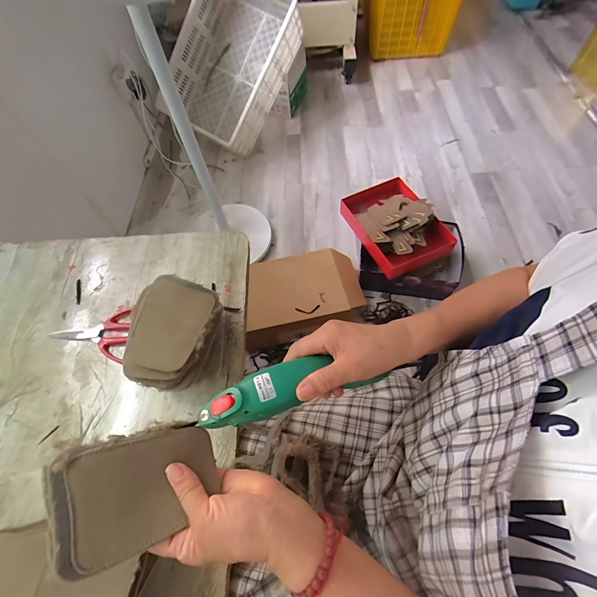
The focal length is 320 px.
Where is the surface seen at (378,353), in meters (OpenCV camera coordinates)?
(0.077, 0.052, 0.305)

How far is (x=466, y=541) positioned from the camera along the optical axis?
0.20 metres

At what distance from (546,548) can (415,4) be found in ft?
6.98

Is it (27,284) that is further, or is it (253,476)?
(27,284)

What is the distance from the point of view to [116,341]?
1.730 ft

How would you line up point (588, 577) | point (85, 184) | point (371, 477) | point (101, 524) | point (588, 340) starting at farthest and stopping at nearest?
point (85, 184) > point (371, 477) > point (101, 524) > point (588, 340) > point (588, 577)

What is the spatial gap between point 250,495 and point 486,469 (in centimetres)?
18.4

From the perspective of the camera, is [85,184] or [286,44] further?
[286,44]

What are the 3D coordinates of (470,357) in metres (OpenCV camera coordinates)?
(0.161, 0.055, 0.298)

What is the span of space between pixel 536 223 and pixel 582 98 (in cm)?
106.9

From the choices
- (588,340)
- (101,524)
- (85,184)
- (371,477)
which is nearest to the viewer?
(588,340)

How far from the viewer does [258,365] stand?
1.05 metres

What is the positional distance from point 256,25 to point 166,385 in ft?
5.91

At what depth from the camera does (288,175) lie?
57.96 inches

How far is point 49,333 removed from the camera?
543 mm

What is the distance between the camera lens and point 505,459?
20.4 cm

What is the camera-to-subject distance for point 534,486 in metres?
0.20

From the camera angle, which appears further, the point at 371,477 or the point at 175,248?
the point at 175,248

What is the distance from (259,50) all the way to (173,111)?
0.95 meters

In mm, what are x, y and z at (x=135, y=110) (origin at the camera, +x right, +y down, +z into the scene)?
(-716, -827, 1401)

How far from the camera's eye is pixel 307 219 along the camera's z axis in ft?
4.45

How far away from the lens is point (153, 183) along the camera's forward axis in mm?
1512

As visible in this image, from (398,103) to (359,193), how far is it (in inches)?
35.15
